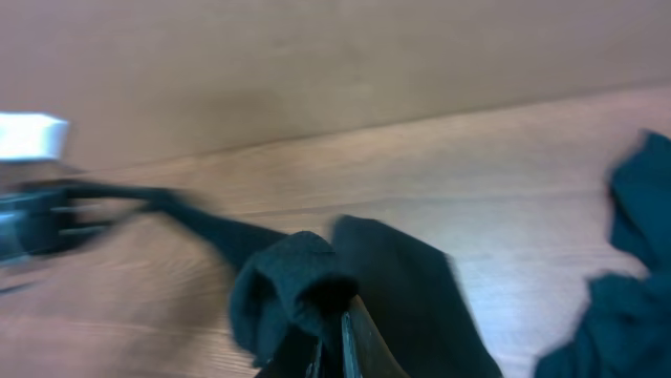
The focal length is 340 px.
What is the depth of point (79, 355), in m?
0.646
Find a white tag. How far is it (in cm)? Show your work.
Location: (34, 131)
Edge pixels: (33, 159), (34, 113)
Apparent size = sqrt((34 - 33)^2 + (159 - 113)^2) = 46 px
Physical size: about 4.0 cm
Distance = focal length * physical size / apparent size = 340 * 4.0 / 46 = 29.6 cm
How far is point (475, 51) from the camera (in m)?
0.492
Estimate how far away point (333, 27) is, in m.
0.480
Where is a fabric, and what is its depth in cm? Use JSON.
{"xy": [619, 348], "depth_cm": 34.9}
